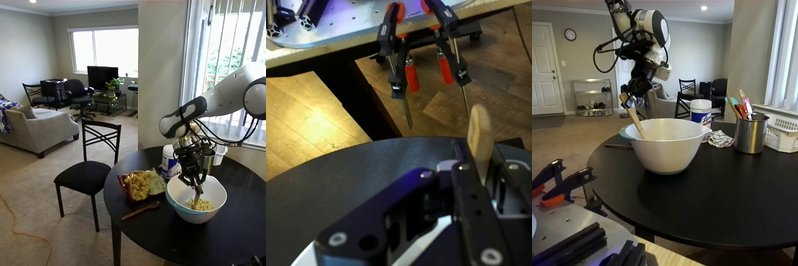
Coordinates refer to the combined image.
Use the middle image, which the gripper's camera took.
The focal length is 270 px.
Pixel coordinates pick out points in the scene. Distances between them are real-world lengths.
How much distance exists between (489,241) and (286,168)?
1533mm

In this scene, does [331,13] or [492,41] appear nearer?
[331,13]

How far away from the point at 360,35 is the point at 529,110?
3.478ft

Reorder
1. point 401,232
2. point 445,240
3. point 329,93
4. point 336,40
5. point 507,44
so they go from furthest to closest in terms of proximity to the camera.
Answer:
point 329,93 → point 507,44 → point 336,40 → point 401,232 → point 445,240

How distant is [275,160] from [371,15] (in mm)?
1275

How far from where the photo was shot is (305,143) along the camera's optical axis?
1.52m

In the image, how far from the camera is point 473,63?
1.48 m

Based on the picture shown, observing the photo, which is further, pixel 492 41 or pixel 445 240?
pixel 492 41

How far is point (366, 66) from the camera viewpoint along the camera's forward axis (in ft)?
5.54

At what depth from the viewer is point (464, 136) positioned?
1.28 metres

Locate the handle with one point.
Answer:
(480, 133)

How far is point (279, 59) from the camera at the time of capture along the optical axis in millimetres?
483

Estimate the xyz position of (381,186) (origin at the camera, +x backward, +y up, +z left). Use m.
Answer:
(-0.451, -0.087, 0.027)

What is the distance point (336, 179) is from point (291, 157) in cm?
111.9

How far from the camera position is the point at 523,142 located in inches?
46.50

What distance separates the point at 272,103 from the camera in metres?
1.73

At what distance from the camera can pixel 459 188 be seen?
4.00 inches

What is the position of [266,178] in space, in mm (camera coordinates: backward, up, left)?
(-1482, -233, 679)
